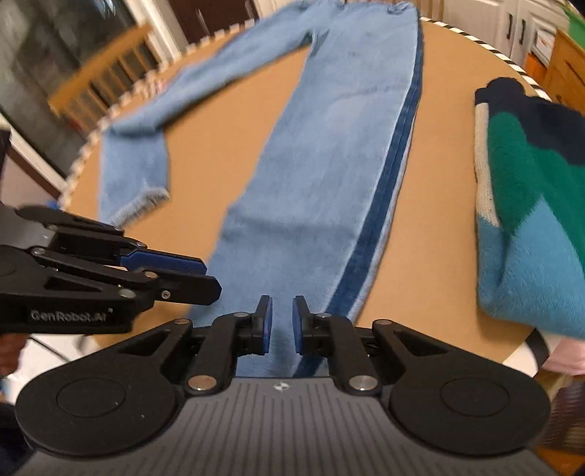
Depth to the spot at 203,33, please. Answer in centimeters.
171.0 centimeters
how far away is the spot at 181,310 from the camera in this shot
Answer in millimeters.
233 millimeters
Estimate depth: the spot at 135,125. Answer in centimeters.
36.4 centimeters
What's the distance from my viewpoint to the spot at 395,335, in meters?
0.086 meters
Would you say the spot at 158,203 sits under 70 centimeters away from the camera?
Yep
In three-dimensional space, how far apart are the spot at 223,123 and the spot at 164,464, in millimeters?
388 millimeters
